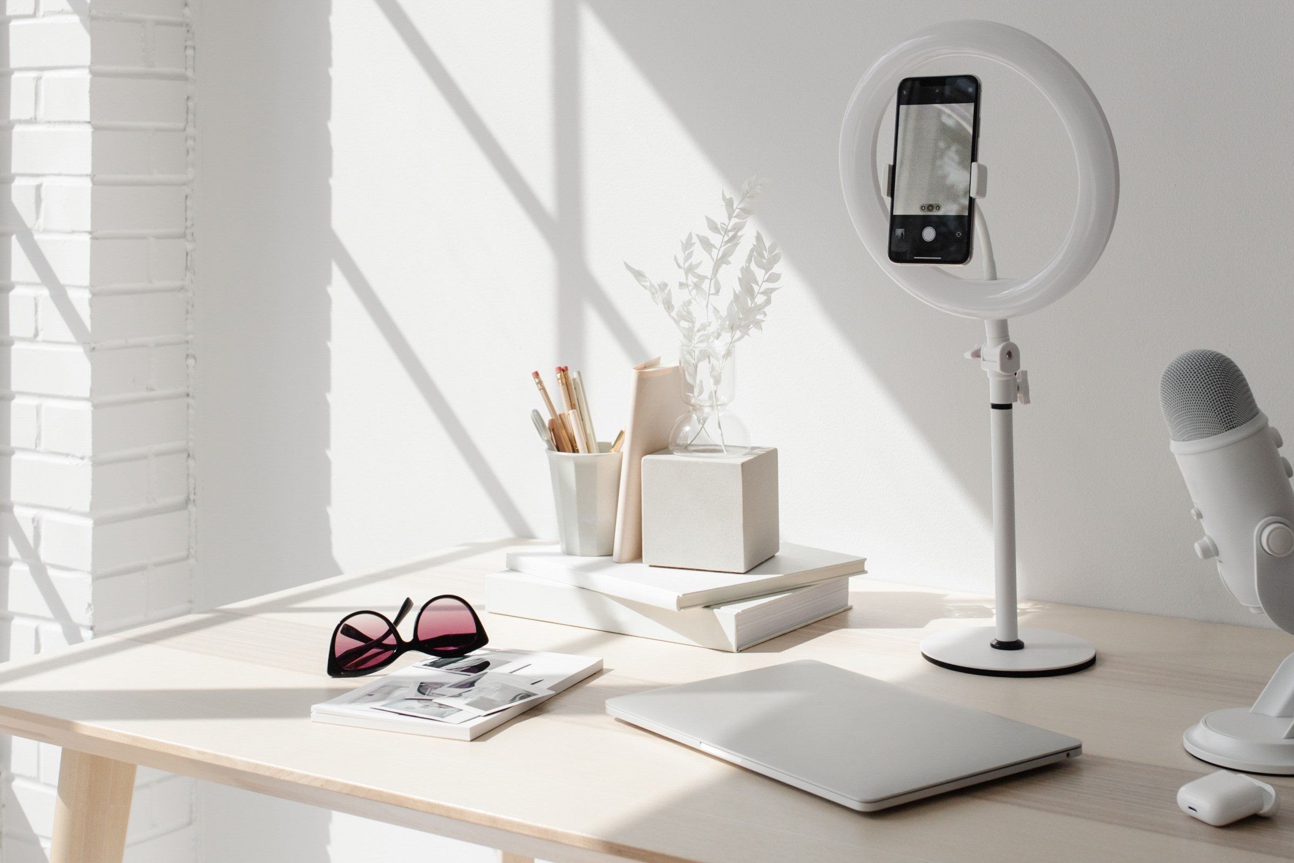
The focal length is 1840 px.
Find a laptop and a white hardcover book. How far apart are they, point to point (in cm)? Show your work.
Laptop: pixel (844, 734), depth ~ 117.6 cm
White hardcover book: pixel (666, 621), depth ~ 142.9 cm
Gap in the image plane ~ 12.0 cm
Depth gap = 142.9 - 117.6 = 25.3 cm
Straight-line distance = sqrt(gap in the image plane**2 + depth gap**2) = sqrt(12.0**2 + 25.3**2) = 28.0 cm
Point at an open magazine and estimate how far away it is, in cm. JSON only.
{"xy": [458, 692], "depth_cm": 127.8}
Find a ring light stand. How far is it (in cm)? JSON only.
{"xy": [990, 295], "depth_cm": 133.6}
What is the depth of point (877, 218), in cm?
136.9
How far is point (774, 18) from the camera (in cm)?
164.1
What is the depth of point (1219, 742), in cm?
116.6
